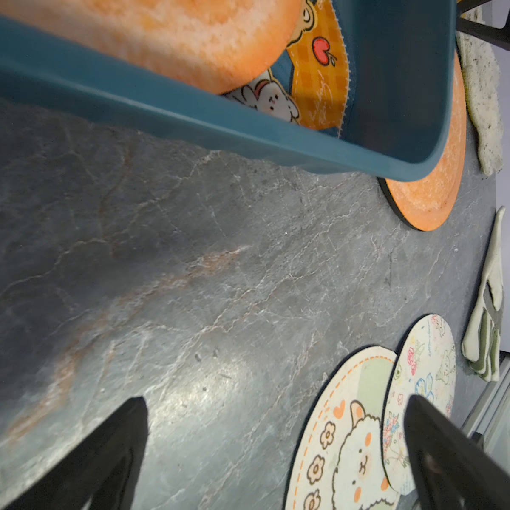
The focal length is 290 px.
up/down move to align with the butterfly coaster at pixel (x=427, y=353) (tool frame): down by 0.145 m
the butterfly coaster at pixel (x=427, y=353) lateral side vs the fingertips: right
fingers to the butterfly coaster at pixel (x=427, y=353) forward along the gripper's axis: 0.168 m
